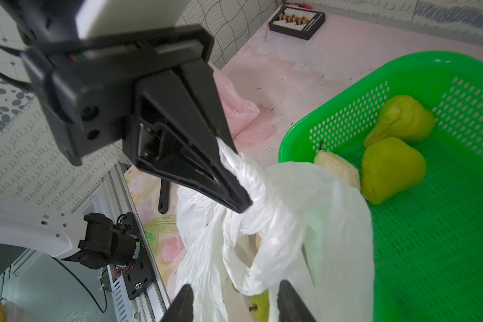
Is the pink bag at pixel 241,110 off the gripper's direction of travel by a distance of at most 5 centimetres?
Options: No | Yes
Yes
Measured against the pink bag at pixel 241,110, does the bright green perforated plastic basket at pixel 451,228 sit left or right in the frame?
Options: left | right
right
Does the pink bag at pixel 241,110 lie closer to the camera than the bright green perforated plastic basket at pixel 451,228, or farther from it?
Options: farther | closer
farther
